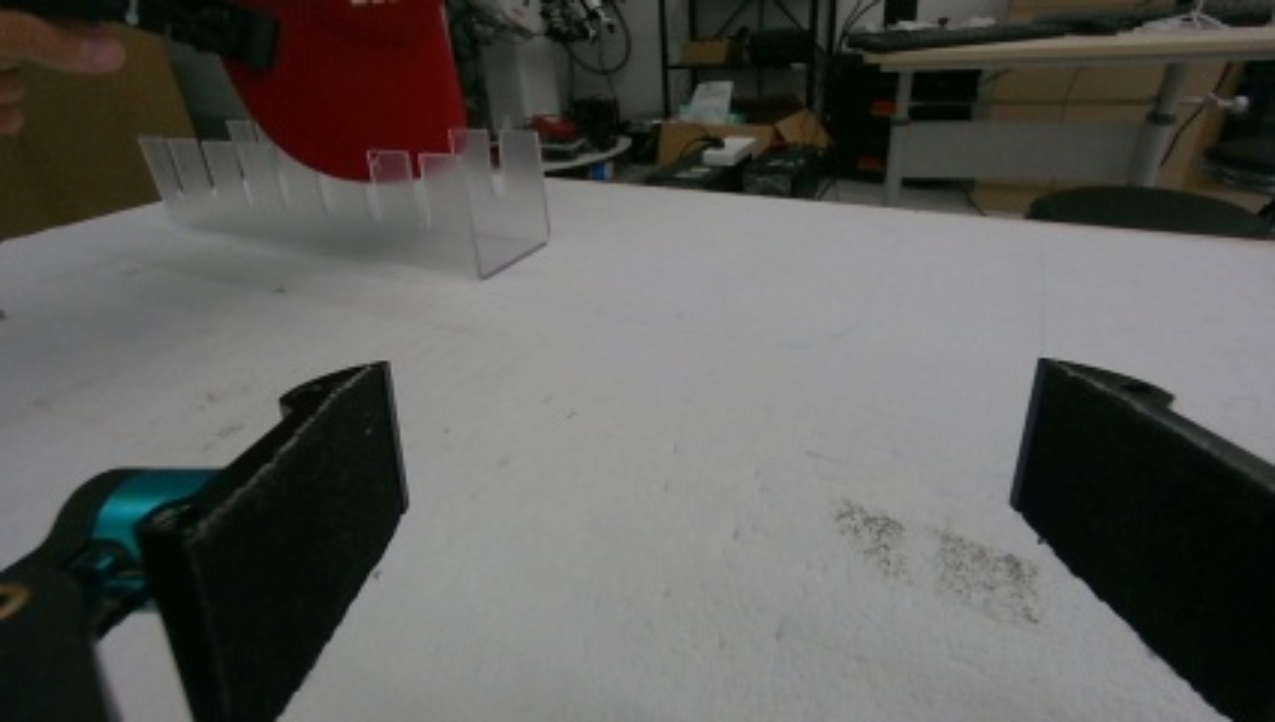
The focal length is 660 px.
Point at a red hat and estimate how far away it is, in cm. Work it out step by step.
Position in the image: (356, 94)
Endpoints: (239, 90), (458, 90)
Size in pixels = 458 - 239 = 219 px
True size ≈ 11.5 cm
Distance from the camera = focal length · true size / size in pixels = 660 · 11.5 / 219 = 34.7 cm
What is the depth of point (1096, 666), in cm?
14.1
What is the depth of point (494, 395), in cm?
25.3
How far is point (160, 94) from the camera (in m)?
1.662
